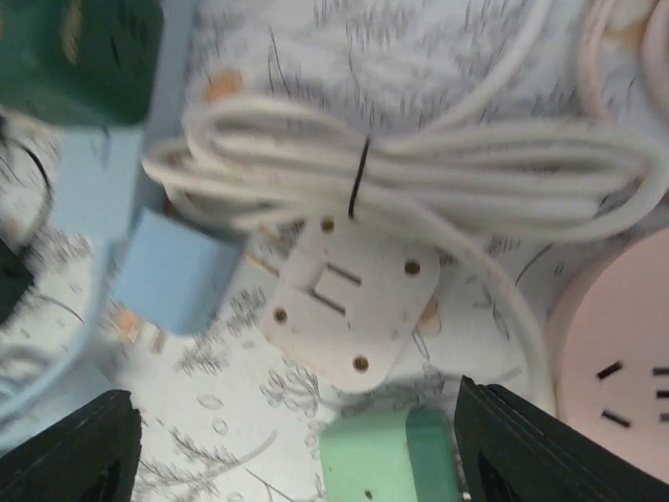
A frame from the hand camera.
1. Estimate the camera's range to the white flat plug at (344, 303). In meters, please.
0.170 m
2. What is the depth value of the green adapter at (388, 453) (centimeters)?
15.1 cm
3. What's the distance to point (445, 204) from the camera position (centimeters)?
14.9 cm
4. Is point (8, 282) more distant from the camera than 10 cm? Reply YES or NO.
YES
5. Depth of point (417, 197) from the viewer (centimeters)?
15.0 cm
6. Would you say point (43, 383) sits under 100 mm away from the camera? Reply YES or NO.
NO
